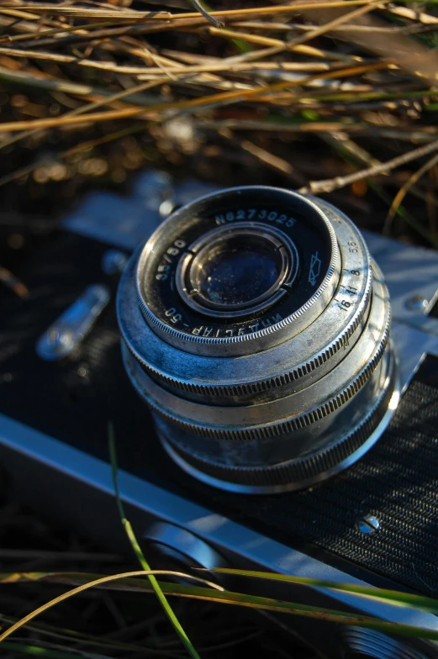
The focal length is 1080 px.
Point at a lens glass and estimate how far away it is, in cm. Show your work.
Pixel: (237, 270)
Edges: (192, 282), (282, 259)
Span in the image = √((282 - 192)² + (282 - 259)²) = 93 px
True span ≈ 1.6 cm
Depth = focal length × true span / span in the image = 1080 × 1.6 / 93 = 18.6 cm
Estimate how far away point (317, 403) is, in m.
0.178
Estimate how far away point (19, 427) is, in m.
0.220
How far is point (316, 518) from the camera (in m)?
0.192
